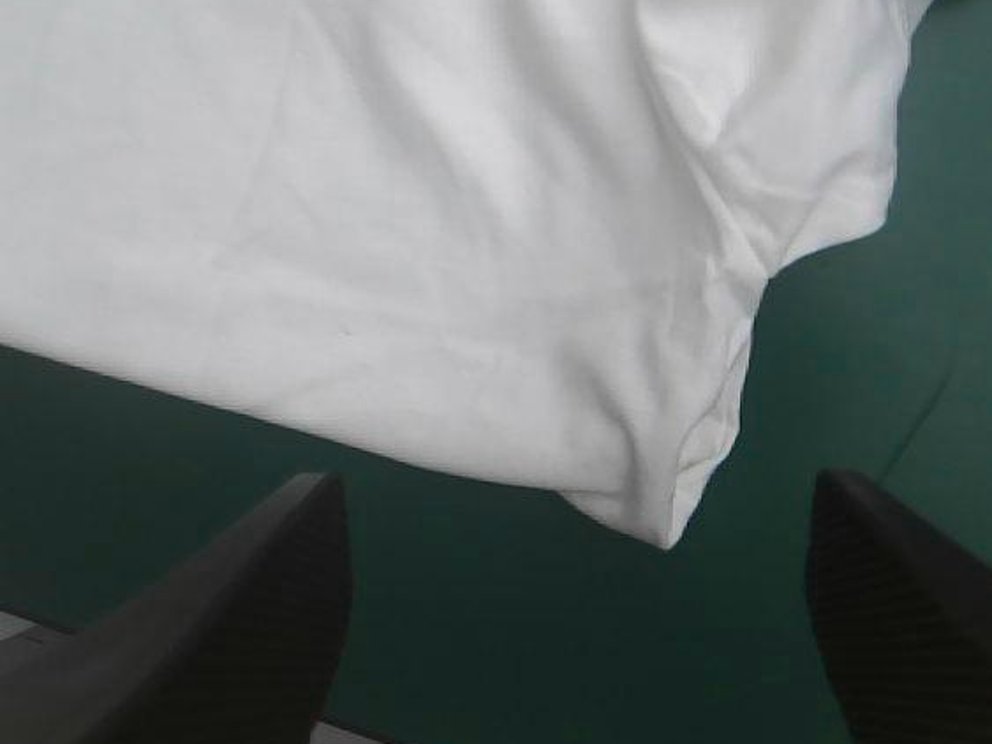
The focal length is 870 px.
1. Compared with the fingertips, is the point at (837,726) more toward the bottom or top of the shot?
The point at (837,726) is closer to the bottom edge than the fingertips.
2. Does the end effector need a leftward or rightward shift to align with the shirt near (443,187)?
The answer is left.
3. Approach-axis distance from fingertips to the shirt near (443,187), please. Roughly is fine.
13 cm more.
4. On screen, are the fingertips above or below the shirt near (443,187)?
The fingertips appear below the shirt near (443,187) in the frame.
